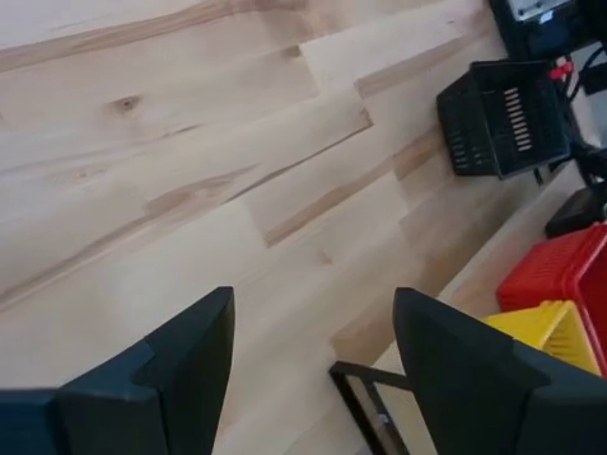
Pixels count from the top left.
> Distance from the end of the fingers to the red basket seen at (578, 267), please. Tell me briefly.
I'd put it at 30.4 cm.
